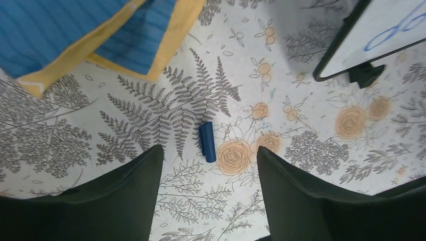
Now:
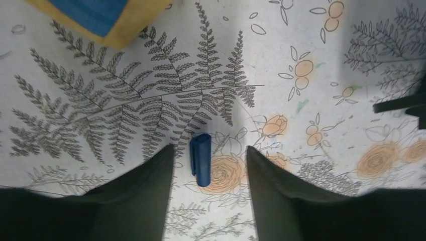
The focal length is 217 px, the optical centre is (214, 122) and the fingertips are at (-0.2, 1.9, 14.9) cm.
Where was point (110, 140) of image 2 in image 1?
[154, 142]
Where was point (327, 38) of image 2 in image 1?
[271, 48]
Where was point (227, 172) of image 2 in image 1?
[237, 153]
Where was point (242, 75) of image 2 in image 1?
[227, 81]
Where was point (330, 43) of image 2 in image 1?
[274, 50]
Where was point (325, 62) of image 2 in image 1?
[276, 61]
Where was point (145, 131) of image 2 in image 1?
[175, 132]
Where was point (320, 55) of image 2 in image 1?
[271, 58]
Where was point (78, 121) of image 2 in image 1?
[134, 133]
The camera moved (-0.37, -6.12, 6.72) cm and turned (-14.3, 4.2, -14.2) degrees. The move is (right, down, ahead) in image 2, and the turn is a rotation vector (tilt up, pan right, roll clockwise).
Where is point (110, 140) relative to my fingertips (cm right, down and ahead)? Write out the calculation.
In image 1: (154, 142)
Lens distortion: small
Without the rotation = (154, 142) rotated by (14.3, -4.2, 14.2) degrees = (139, 70)
Disparity in y = 70 - 140 = -70 px
Pixels from centre = 70 - 122 = -52 px
Depth = (focal length * move down - pixels from centre * move ahead) / disparity = (217 * (-6.12) - (-52) * 6.72) / (-70) = (-1328.04 - (-349.44)) / (-70) = -978.6 / (-70) = 14.0 cm
Right of the camera = (x - centre x) * depth / focal length = (110 - 214) * 14.0 / 217 = -6.7 cm
Down from the camera = (y - centre y) * depth / focal length = (140 - 122) * 14.0 / 217 = 1.2 cm
Offset = (right, down, depth) - fingertips = (-6.7, 1.2, 14.0) - (-0.2, 1.9, 14.9) = (-6.5, -0.7, -0.9) cm
Is that point where the fingertips would close? no
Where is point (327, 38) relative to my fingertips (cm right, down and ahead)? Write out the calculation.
In image 1: (271, 48)
Lens distortion: small
Without the rotation = (271, 48) rotated by (14.3, -4.2, 14.2) degrees = (285, 0)
Disparity in x = 285 - 327 = -42 px
Pixels from centre = 285 - 214 = 71 px
Depth = (focal length * move right - pixels from centre * move ahead) / disparity = (217 * (-0.37) - 71 * 6.72) / (-42) = (-80.29 - 477.12) / (-42) = -557.41 / (-42) = 13.3 cm
Right of the camera ≈ 7.0 cm
Down from the camera ≈ -5.3 cm
Offset = (right, down, depth) - fingertips = (7.0, -5.3, 13.3) - (-0.2, 1.9, 14.9) = (7.2, -7.2, -1.6) cm
Is that point where the fingertips would close? no
